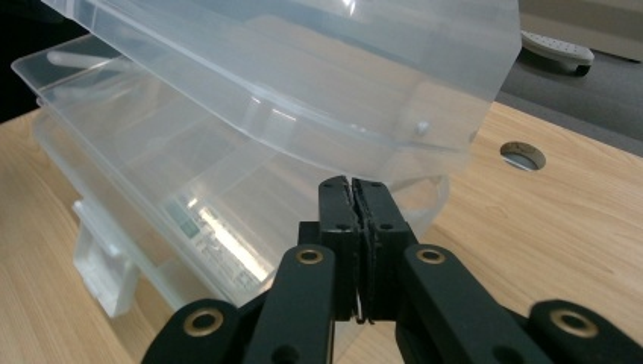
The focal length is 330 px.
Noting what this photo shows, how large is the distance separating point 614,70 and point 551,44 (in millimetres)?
339

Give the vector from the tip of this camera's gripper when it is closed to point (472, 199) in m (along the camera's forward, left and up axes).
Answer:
(0.233, -0.150, -0.012)

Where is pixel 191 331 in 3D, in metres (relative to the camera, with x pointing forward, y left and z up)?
(0.054, 0.021, -0.025)

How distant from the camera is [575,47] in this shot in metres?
1.544

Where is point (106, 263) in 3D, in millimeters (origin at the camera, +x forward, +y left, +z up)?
(227, 148, -57)

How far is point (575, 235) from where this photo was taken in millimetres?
312

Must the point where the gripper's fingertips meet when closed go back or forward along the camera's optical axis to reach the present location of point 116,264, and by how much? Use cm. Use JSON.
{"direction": "forward", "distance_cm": 10.3}

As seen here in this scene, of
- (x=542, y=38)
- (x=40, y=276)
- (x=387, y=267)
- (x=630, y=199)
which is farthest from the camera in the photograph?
(x=542, y=38)

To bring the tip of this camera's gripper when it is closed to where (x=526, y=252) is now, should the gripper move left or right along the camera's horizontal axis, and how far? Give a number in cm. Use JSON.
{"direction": "right", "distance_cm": 18.1}

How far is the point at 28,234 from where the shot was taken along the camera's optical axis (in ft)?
1.069

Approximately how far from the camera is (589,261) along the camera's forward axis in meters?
0.294

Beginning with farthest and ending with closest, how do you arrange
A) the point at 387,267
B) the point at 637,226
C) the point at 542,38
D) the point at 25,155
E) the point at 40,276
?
1. the point at 542,38
2. the point at 25,155
3. the point at 637,226
4. the point at 40,276
5. the point at 387,267

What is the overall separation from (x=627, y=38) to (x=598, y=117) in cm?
41.4

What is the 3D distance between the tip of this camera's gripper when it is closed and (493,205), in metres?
0.284

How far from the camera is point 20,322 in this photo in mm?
268

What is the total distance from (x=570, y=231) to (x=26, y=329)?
48.6 cm

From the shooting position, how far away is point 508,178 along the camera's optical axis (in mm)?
363

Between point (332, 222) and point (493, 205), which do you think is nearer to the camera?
point (332, 222)

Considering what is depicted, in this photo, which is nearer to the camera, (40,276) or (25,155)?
(40,276)

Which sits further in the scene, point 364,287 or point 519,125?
point 519,125

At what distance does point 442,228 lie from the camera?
322 mm

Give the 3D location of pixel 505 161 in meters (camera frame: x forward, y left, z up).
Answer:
(0.381, -0.215, 0.023)

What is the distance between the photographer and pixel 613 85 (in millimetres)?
1506

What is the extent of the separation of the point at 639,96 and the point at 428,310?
2002mm

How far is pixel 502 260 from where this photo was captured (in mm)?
297

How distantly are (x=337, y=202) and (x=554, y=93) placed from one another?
1793 mm

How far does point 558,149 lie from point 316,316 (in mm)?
447
